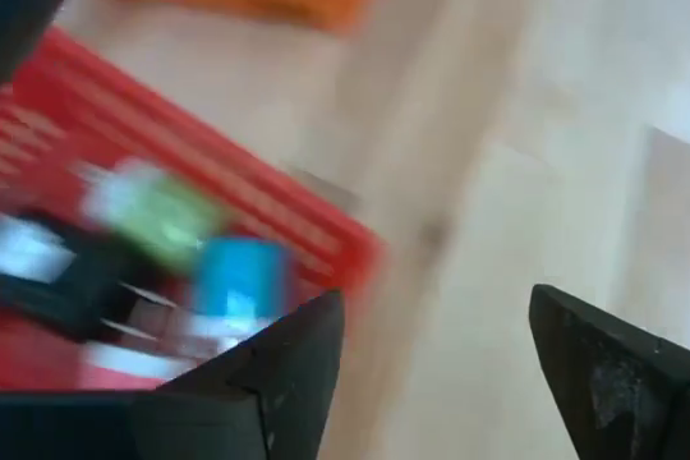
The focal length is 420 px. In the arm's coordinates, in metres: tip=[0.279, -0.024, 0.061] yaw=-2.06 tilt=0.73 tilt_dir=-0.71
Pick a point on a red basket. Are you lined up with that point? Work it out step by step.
Red basket: pixel (286, 210)
Where the gripper would land if lowered vertically: (395, 338)
Error right in the picture ≈ -0.044 m
Error up in the picture ≈ 0.034 m
Picture right, in the arm's axes = (cos(yaw), sin(yaw)) = (cos(-2.06), sin(-2.06)) = (-0.470, -0.883)
Picture up, in the arm's axes = (-sin(yaw), cos(yaw)) = (0.883, -0.470)
Move = error right × picture right + error up × picture up = -0.044 × (-0.470, -0.883) + 0.034 × (0.883, -0.470) = (0.051, 0.023) m
Goal = tip + move = (0.279, -0.024) + (0.051, 0.023) = (0.330, -0.001) m
Distance to move = √(0.051² + 0.023²) = 0.056 m
Lined up (within 0.02 m)? 0.056 ≥ 0.02, so no
